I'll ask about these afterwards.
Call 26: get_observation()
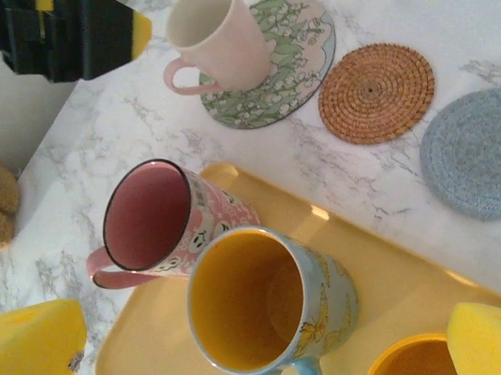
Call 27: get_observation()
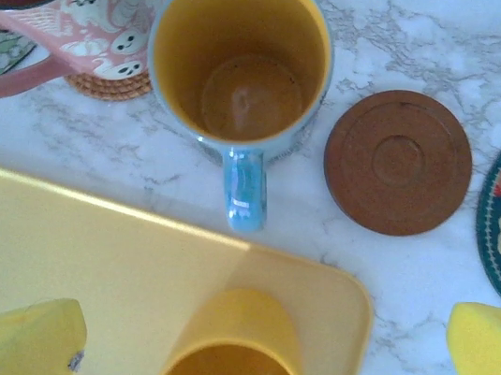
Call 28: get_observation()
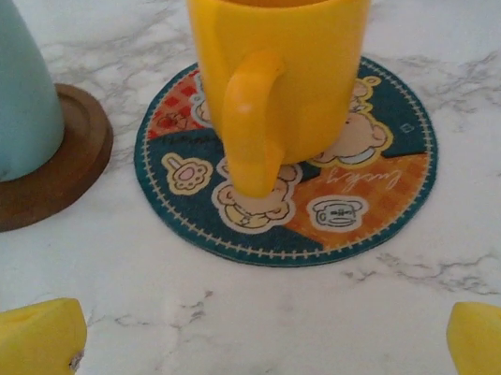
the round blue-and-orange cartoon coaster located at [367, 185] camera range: 19.9 cm
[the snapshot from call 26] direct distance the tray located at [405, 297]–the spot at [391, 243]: 4.2 cm
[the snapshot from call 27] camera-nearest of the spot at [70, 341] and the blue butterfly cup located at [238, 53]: the spot at [70, 341]
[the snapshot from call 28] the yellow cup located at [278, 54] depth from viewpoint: 13.8 cm
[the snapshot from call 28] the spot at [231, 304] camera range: 17.0 cm
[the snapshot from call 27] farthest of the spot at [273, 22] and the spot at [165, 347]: the spot at [165, 347]
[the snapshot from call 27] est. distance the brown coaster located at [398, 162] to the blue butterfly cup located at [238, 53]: 14.3 cm
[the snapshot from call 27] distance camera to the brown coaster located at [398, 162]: 27.2 cm
